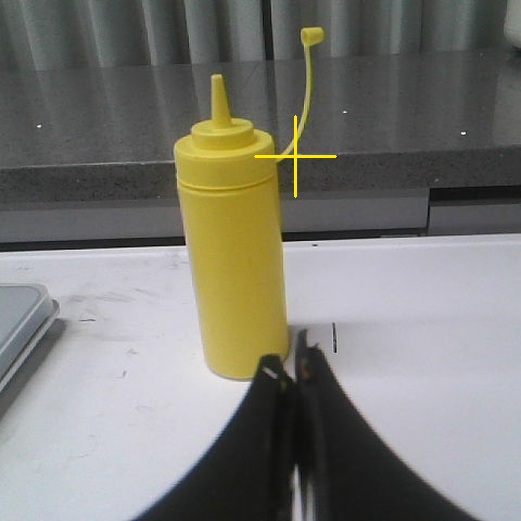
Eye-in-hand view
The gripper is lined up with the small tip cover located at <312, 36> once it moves 1.2 centimeters to the right and 7.7 centimeters up.
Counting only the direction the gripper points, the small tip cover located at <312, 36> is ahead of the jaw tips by 24.8 centimeters.
